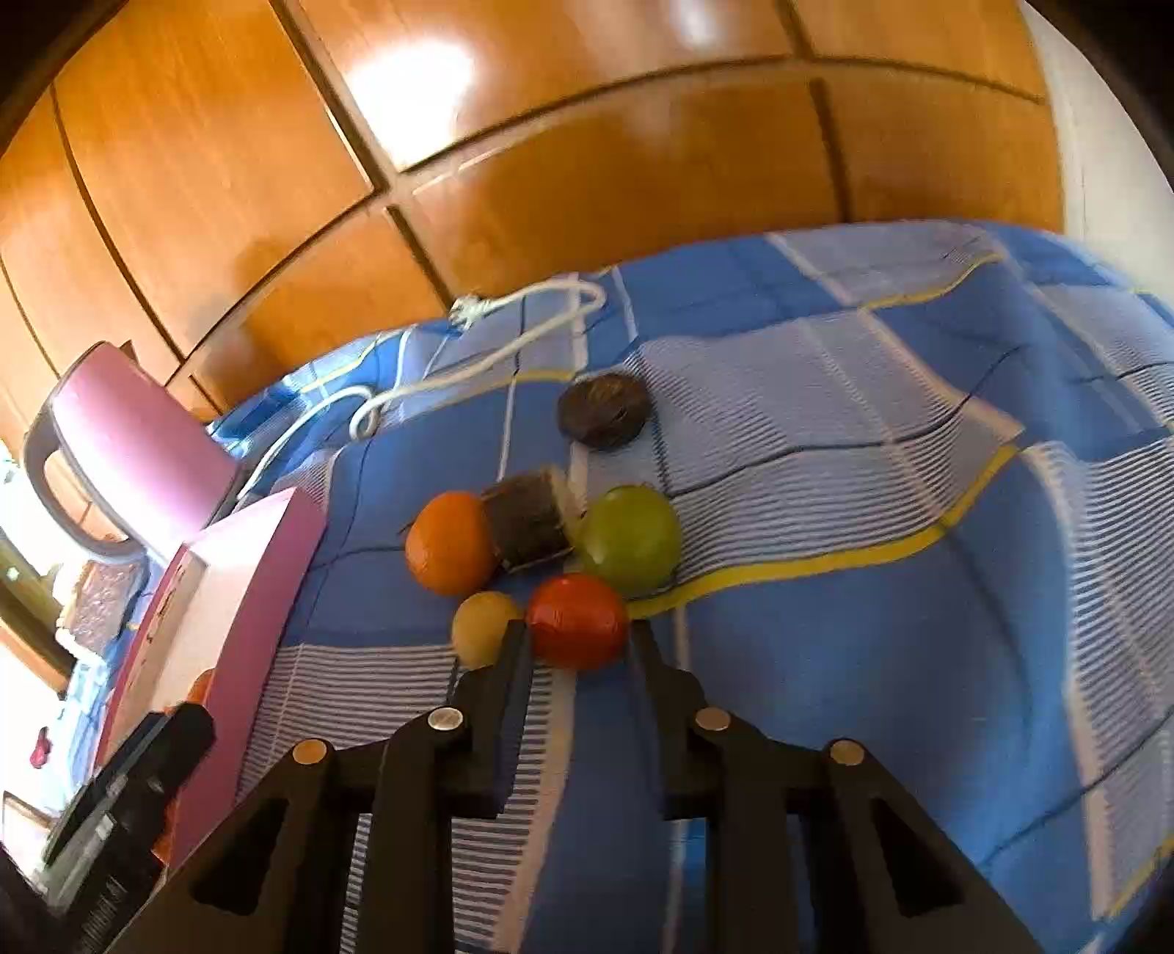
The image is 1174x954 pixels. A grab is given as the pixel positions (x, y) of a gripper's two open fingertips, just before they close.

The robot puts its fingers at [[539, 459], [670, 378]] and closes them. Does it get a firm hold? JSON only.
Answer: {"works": true}

